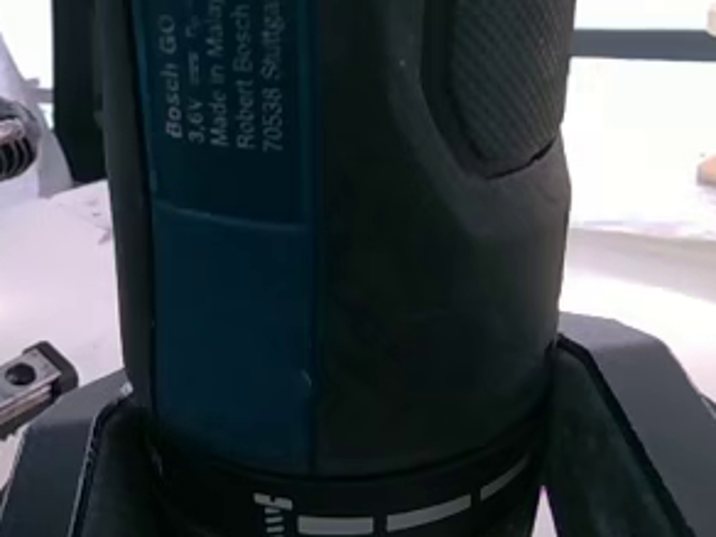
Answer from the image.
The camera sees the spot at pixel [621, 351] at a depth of eight centimetres.
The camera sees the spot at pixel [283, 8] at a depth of six centimetres.
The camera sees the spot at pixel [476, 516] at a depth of eight centimetres.
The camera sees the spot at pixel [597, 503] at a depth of eight centimetres.
